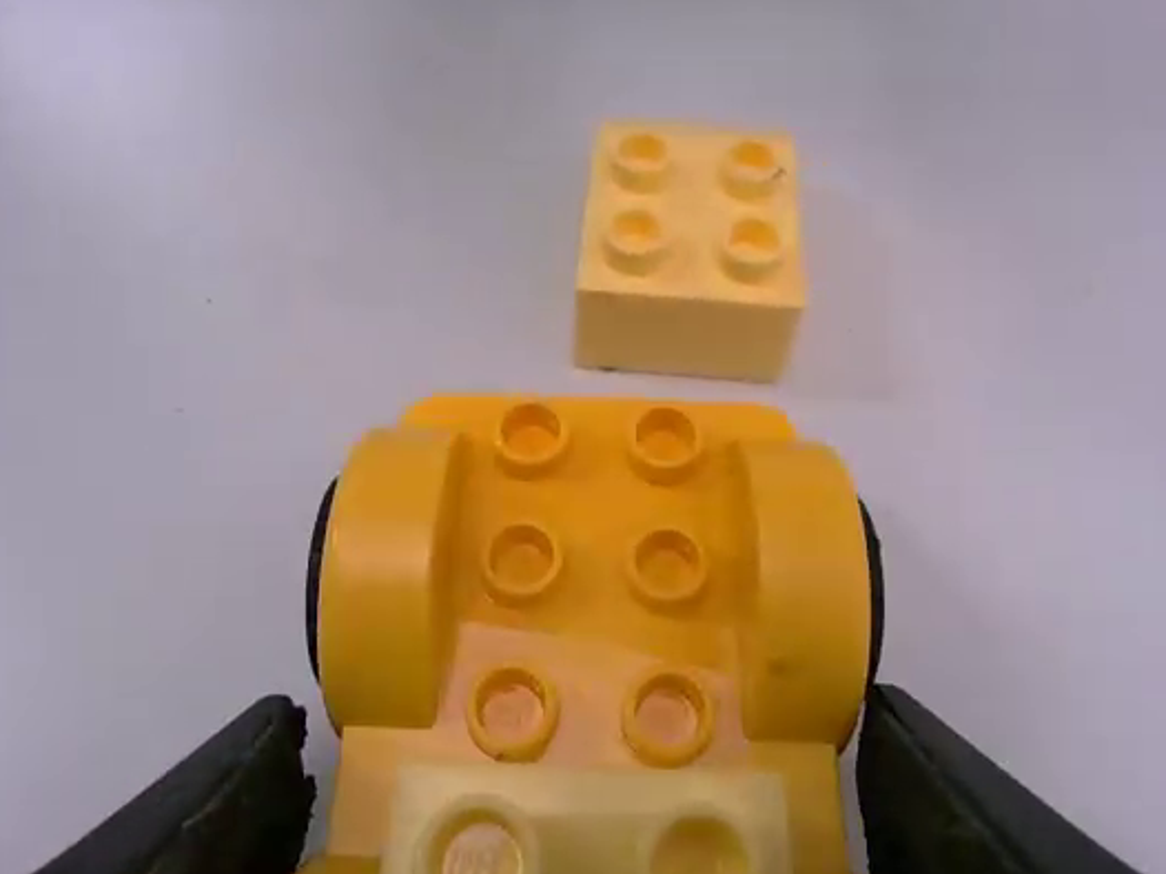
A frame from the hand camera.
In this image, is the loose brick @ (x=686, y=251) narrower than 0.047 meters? Yes.
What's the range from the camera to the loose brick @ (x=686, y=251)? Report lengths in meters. Approximately 0.12 meters.
